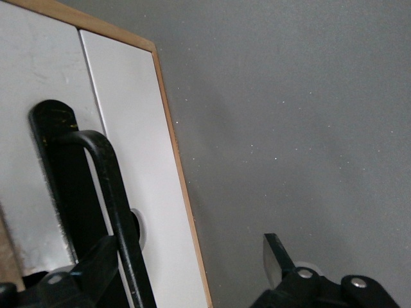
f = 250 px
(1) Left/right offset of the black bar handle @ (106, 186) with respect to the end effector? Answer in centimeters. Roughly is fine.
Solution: left 5 centimeters
